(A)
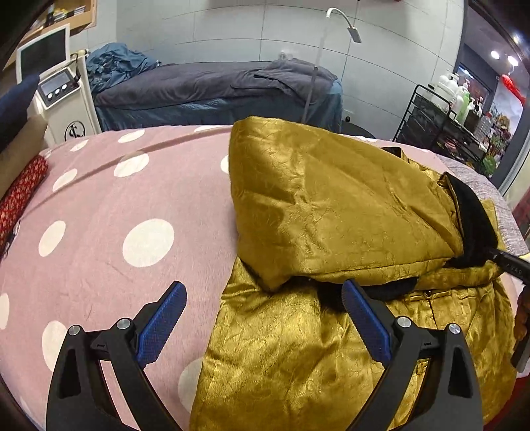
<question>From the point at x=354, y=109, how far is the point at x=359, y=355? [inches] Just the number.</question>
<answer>59.3</answer>
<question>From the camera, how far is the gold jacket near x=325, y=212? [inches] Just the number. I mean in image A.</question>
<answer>6.3</answer>
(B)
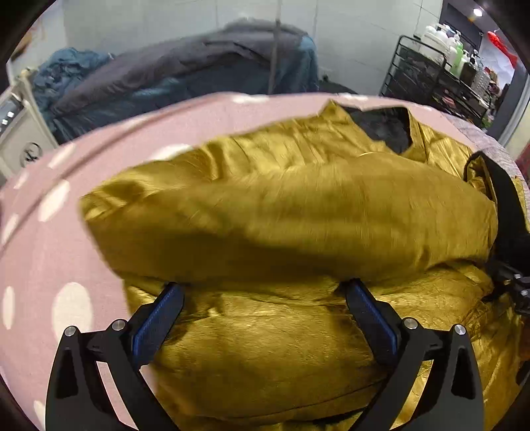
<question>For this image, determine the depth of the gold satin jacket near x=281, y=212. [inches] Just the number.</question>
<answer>3.4</answer>
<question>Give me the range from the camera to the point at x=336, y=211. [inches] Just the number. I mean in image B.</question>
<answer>3.4</answer>
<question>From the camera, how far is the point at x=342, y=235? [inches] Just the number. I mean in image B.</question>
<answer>3.4</answer>
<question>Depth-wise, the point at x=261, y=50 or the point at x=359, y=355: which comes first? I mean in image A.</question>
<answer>point at x=359, y=355</answer>
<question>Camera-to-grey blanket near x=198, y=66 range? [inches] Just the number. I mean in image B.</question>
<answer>20.1</answer>
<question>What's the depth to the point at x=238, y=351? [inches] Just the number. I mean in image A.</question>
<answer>5.0</answer>
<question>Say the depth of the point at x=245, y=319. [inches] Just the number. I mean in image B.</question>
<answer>4.4</answer>
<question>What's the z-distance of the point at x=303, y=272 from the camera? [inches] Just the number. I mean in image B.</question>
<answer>3.9</answer>
